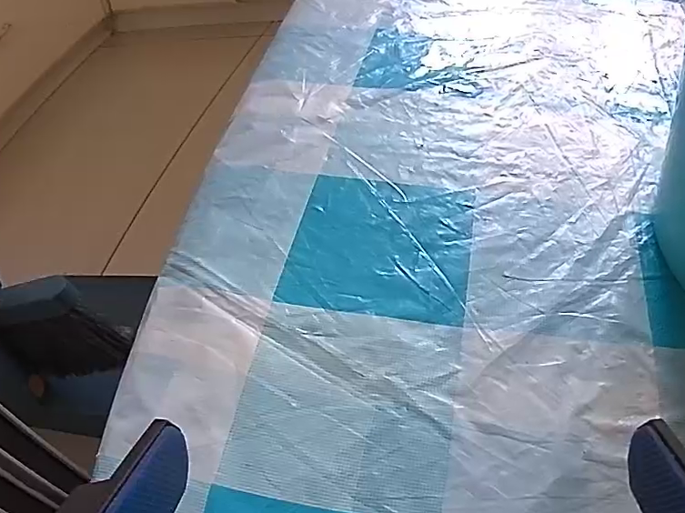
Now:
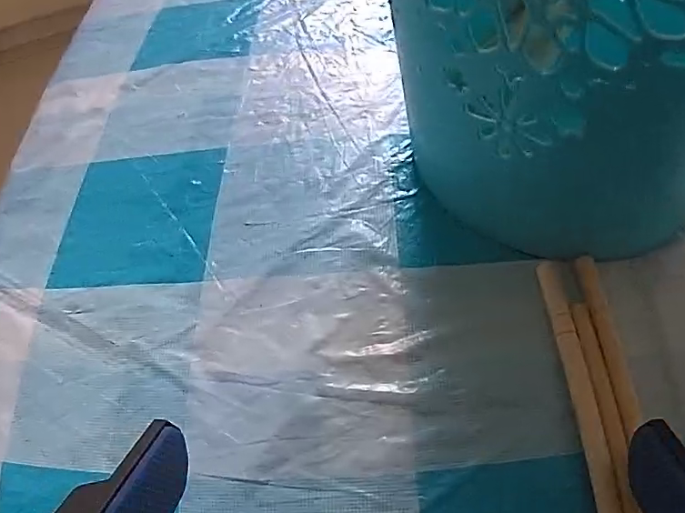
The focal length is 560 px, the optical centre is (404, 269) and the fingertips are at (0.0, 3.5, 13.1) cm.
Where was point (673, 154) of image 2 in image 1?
out of view
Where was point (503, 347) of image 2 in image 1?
out of view
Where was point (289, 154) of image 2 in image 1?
[540, 212]
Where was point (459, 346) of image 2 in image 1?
out of view
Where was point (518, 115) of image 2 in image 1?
out of view
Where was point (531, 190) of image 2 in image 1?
out of view
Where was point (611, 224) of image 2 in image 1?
out of view
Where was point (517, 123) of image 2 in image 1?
out of view
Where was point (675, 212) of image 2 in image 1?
out of view
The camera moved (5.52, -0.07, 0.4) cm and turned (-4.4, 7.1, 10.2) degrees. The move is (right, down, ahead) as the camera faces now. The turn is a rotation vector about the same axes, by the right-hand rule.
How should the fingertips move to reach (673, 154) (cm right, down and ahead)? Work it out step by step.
Same point in image 1: out of view, so can't triangulate
Depth by eye ≈ 11.5 cm
Right of the camera ≈ 6.1 cm
Down from the camera ≈ -2.6 cm
From the fingertips = (right, down, depth) - fingertips = (6.1, -2.6, 11.5) - (0.0, 3.5, 13.1) = (6.1, -6.1, -1.6) cm
Would closing now pinch that exact spot? no
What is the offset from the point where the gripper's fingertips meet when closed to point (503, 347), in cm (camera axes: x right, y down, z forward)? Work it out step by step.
Same point in image 1: out of view, so can't triangulate
Depth by eye ≈ 13.6 cm
Right of the camera = (x - centre x) × depth / focal length = (503 - 404) × 13.6 / 560 = 2.4 cm
Down from the camera = (y - centre y) × depth / focal length = (347 - 269) × 13.6 / 560 = 1.9 cm
From the fingertips = (right, down, depth) - fingertips = (2.4, 1.9, 13.6) - (0.0, 3.5, 13.1) = (2.4, -1.6, 0.5) cm
Would closing now pinch that exact spot? maybe
